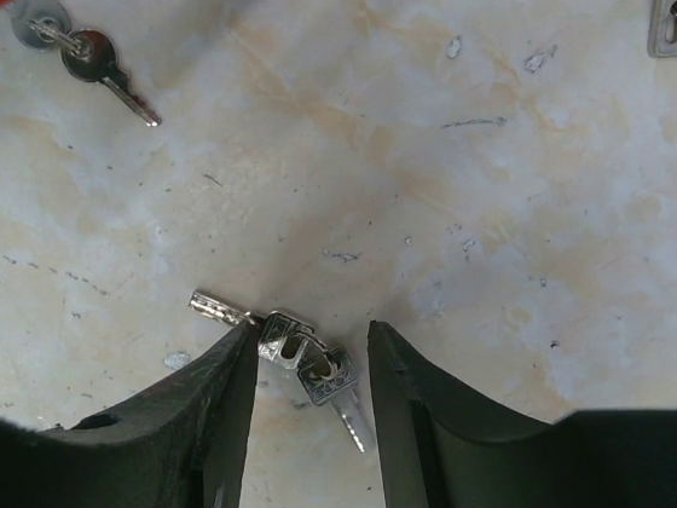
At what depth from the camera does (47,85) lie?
0.441 ft

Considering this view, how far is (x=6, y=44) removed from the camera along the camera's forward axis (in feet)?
0.432

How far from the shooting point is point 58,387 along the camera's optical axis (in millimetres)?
155

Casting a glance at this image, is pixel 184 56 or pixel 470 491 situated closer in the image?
pixel 470 491

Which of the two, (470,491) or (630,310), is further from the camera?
(630,310)

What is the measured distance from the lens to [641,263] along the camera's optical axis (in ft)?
0.506

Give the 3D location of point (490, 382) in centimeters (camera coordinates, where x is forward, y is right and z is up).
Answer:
(16.1, 5.2, -4.4)

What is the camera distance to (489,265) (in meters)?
0.152

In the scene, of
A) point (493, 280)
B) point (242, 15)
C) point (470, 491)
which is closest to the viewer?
point (470, 491)

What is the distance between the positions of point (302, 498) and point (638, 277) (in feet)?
0.452

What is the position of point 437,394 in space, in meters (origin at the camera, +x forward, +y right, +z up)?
(0.087, 0.018, -0.026)

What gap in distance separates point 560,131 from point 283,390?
0.393ft

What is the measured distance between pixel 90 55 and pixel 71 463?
0.126 metres

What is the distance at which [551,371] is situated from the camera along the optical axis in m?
0.161

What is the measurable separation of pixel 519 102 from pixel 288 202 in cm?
7.5

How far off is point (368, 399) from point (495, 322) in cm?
5.0

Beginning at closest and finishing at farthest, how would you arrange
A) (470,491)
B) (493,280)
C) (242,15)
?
(470,491) → (242,15) → (493,280)

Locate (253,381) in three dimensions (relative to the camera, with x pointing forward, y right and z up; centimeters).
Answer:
(13.4, -2.4, -3.6)

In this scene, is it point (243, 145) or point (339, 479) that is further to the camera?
point (339, 479)

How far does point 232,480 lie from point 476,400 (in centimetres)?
5.5

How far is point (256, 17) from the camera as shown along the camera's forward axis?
0.438ft

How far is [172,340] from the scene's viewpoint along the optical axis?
153 millimetres

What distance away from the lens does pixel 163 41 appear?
0.438 ft
